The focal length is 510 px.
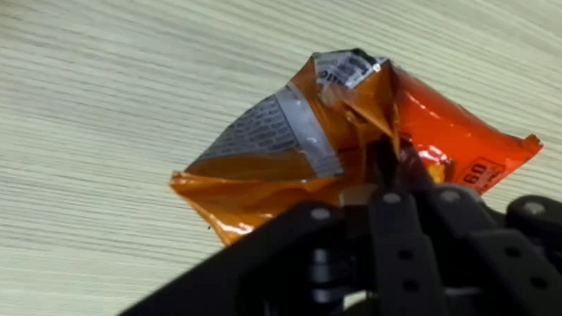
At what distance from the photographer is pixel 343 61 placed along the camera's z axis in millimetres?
167

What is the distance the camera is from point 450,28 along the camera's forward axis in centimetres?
32.8

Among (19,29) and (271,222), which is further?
(19,29)

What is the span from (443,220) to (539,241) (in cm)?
2.1

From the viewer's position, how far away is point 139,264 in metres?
0.389

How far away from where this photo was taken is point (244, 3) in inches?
11.46

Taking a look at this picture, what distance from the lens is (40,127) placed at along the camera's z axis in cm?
31.1

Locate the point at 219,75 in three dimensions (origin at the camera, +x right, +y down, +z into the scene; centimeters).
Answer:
(-3.8, -5.1, 31.5)

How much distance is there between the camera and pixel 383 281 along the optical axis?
0.093 m

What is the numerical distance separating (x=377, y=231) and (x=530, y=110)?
1.078 ft

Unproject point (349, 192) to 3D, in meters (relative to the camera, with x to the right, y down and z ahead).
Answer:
(0.019, 0.009, 0.142)

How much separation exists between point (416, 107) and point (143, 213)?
9.98 inches

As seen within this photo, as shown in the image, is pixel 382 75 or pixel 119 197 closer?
pixel 382 75

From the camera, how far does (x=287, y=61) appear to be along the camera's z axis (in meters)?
0.318

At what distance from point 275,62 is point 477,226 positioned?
220 millimetres

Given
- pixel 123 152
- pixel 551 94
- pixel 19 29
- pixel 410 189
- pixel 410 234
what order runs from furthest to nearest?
pixel 551 94
pixel 123 152
pixel 19 29
pixel 410 189
pixel 410 234

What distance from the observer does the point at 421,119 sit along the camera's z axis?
0.512ft

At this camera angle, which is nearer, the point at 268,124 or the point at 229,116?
the point at 268,124

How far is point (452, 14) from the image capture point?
32.2 centimetres

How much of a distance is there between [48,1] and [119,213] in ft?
0.489

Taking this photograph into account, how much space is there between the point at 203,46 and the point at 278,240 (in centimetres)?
21.2

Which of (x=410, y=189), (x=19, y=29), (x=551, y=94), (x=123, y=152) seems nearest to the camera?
(x=410, y=189)

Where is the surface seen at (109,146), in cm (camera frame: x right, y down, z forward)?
(-10.8, -0.8, 32.8)
